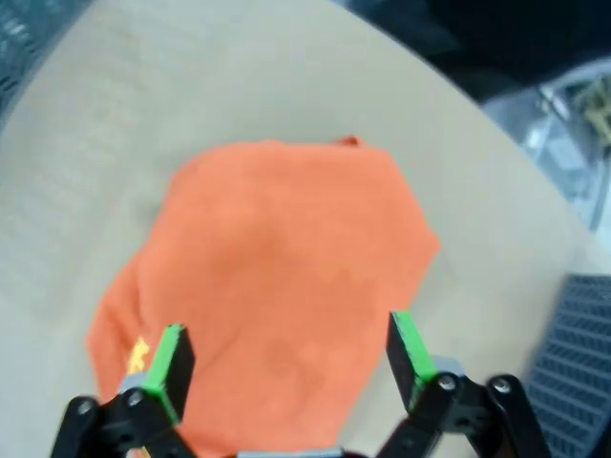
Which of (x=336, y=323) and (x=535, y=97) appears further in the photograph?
(x=535, y=97)

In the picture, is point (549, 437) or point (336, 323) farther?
point (549, 437)

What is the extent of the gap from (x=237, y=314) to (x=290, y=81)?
0.177 metres

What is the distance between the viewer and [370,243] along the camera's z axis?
19.2 centimetres

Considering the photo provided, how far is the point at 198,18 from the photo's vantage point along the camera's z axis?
0.762 ft

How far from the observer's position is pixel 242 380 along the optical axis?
0.190 metres

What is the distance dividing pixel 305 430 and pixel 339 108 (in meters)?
0.236

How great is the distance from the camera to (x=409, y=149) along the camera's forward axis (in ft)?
0.891

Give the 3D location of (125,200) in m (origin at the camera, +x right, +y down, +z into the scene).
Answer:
(-0.127, -0.026, 0.223)

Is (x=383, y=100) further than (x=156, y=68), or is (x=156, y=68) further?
(x=383, y=100)

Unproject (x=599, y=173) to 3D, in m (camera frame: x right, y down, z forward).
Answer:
(1.860, -0.410, 1.595)

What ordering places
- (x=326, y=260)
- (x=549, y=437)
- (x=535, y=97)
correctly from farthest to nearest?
(x=535, y=97) → (x=549, y=437) → (x=326, y=260)

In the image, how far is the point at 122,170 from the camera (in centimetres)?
22.2

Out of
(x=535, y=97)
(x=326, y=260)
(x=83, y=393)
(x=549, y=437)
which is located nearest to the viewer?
(x=326, y=260)

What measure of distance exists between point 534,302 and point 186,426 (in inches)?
13.59

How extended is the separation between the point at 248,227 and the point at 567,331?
35.0 centimetres

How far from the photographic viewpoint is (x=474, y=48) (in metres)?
0.380

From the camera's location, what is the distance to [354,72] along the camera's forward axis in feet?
0.856

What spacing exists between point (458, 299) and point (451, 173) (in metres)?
0.111

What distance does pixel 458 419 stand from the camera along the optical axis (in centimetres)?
8.5

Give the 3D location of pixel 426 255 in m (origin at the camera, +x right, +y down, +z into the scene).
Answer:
(0.073, 0.010, 0.201)

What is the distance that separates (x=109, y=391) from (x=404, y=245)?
0.685 feet

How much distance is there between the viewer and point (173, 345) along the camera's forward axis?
115 millimetres
